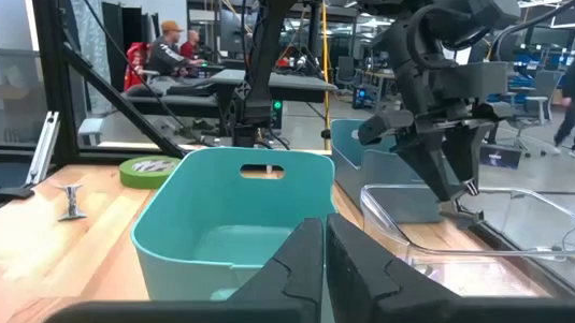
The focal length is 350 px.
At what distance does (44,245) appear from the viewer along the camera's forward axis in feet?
1.435

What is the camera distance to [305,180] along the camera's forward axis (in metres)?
0.479

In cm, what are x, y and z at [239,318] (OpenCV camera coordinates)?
(-0.5, 1.5, 3.4)

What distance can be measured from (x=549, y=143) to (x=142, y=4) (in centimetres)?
615.2

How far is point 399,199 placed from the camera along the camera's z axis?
0.528 metres

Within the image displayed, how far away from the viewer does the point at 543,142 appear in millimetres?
4462

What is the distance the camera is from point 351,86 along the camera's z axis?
4865 mm

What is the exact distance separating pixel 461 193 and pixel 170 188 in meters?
0.306

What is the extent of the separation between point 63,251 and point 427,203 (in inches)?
20.18

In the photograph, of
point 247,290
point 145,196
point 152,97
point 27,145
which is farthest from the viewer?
point 152,97

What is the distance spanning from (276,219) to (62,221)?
12.04 inches

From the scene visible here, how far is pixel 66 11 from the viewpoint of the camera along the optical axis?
2.169 feet

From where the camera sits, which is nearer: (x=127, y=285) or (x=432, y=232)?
(x=127, y=285)

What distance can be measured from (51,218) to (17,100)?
1.666ft

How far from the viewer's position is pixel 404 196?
52.9 cm

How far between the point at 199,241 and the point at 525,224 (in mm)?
434

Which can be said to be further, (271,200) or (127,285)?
(271,200)

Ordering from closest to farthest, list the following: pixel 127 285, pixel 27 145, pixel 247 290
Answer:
pixel 247 290, pixel 127 285, pixel 27 145

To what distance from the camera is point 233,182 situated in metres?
0.474

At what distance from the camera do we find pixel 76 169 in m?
0.699

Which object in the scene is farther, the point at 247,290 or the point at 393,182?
the point at 393,182

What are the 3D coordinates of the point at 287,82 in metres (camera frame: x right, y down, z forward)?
(0.001, -0.274, 1.207)

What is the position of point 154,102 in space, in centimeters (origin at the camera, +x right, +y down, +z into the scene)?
(-45.3, -20.1, 119.1)
